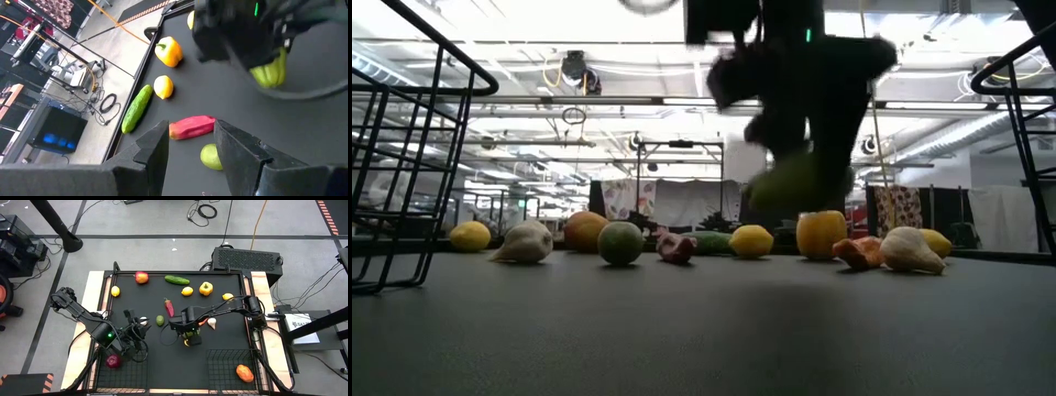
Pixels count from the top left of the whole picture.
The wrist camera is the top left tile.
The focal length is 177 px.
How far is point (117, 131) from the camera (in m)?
0.55
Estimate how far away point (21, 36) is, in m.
2.46
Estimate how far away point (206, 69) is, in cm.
48.5
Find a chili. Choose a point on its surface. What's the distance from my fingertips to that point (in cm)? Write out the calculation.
Where the fingertips would meet: pixel (192, 130), depth ≈ 11.0 cm
Chili: pixel (192, 126), depth ≈ 38.9 cm
Ahead = object depth − fingertip depth = 38.9 − 11.0 = 27.9 cm
Right of the fingertips ≈ 2.6 cm
Down from the fingertips ≈ 4.0 cm
Total distance = √(ahead² + right² + down²) = √(27.9² + 2.6² + 4.0²) = 28.3 cm
